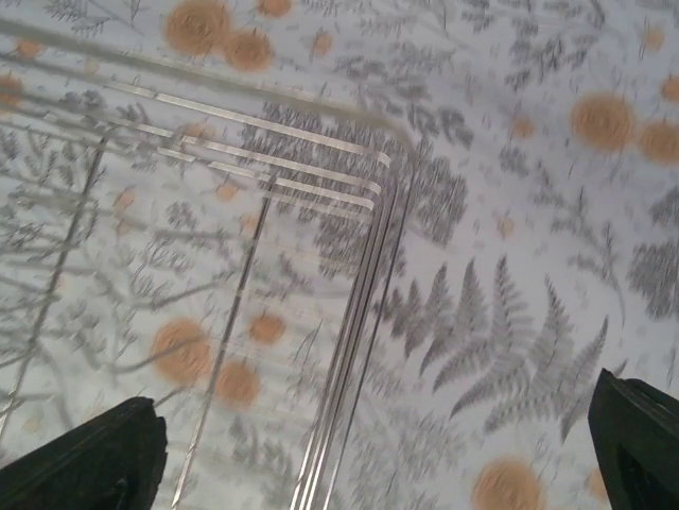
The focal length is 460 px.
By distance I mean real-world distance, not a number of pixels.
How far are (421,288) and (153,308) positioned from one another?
6.69 inches

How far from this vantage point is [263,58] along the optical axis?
313mm

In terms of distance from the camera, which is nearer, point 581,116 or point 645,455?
point 645,455

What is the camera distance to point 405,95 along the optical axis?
0.299 metres

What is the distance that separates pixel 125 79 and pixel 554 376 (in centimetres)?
34.1

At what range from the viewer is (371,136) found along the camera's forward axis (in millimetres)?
298

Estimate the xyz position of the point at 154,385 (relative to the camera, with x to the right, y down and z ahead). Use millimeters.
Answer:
(-114, 81, 288)

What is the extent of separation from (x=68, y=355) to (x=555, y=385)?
30.3 centimetres

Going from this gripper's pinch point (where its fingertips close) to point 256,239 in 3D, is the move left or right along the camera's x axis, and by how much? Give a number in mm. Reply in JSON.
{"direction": "left", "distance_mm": 60}

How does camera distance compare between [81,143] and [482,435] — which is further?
[81,143]

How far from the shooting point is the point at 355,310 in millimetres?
282

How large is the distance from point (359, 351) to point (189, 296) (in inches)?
4.44

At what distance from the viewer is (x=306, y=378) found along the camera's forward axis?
279 mm

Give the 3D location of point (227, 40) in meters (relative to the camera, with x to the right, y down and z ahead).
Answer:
(-0.076, -0.147, 0.317)

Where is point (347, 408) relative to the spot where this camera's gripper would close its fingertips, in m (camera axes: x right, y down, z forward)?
(-0.002, 0.058, 0.180)

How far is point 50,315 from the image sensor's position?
0.987 ft

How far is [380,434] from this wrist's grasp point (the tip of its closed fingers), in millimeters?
191

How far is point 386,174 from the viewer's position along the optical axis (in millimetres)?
293

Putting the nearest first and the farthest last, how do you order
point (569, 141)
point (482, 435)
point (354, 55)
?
point (482, 435), point (569, 141), point (354, 55)

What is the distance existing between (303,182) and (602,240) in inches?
7.54

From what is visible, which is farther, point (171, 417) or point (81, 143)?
point (81, 143)

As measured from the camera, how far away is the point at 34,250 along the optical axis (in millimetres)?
308

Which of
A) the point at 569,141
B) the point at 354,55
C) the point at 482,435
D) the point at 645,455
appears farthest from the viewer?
the point at 354,55

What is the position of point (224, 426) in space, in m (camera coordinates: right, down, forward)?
(-0.070, 0.104, 0.280)

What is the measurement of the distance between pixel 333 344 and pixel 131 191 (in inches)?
6.58

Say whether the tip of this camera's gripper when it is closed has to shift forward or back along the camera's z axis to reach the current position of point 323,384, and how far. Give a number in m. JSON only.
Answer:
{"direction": "forward", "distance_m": 0.183}

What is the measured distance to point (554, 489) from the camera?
25.6 centimetres
